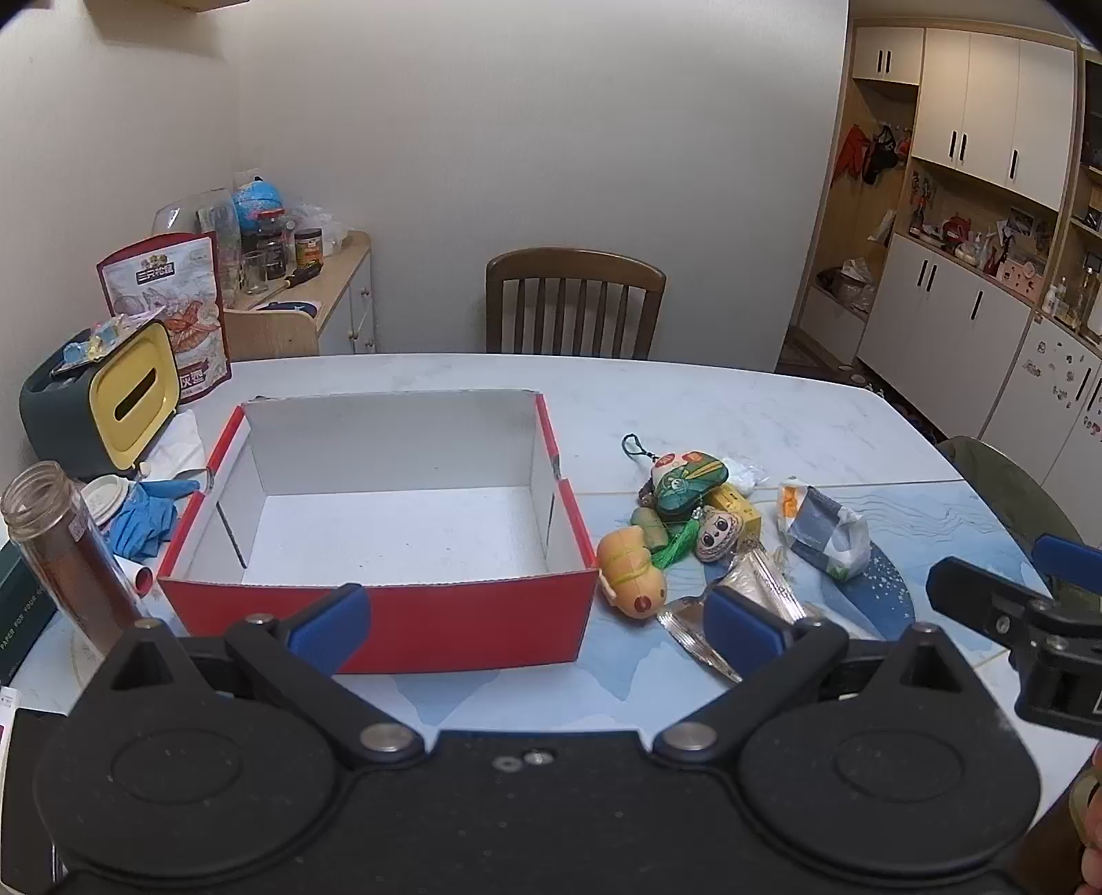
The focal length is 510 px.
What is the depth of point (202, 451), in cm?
50.1
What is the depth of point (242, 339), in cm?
71.0
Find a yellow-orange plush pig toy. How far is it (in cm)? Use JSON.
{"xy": [631, 569], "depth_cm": 38.6}
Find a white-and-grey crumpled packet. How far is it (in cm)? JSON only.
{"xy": [824, 527], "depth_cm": 43.1}
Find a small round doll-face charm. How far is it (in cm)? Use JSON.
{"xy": [717, 534], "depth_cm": 42.7}
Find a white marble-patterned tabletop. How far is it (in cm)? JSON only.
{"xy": [689, 400], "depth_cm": 72.2}
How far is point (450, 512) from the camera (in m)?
0.483
